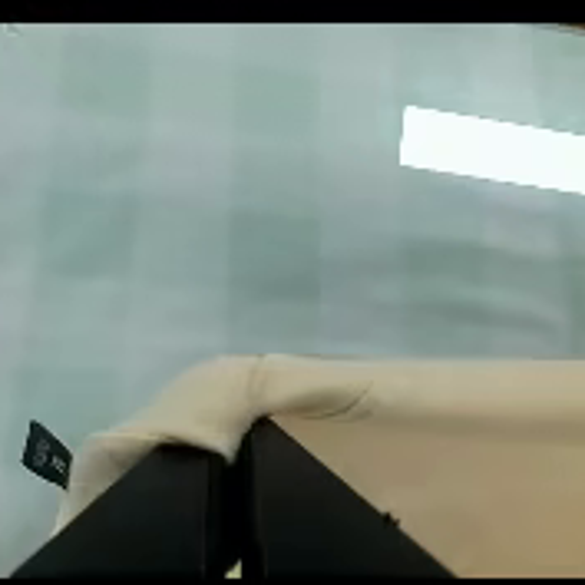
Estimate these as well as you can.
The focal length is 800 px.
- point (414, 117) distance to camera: 15.1 inches
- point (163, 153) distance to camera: 13.4 inches
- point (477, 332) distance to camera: 13.7 inches
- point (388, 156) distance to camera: 14.6 inches
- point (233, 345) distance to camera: 12.4 inches
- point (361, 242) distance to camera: 13.8 inches
